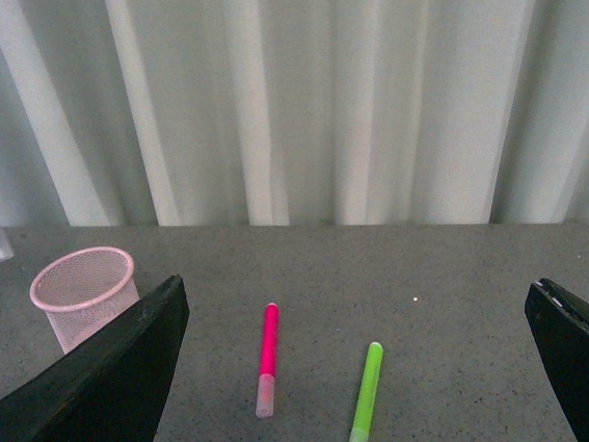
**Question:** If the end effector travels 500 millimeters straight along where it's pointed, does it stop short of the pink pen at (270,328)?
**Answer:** No.

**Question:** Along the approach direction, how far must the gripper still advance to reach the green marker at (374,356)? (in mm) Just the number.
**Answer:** 204

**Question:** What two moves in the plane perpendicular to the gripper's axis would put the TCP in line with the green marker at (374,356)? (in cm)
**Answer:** 5.0 right / 27.6 down

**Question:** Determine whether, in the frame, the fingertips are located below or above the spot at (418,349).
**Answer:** Above.

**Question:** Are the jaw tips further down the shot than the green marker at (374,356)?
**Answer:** No.

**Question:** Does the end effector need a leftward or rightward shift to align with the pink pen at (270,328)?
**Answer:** left

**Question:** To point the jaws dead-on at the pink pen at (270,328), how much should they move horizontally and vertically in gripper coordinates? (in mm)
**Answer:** 58 left / 276 down

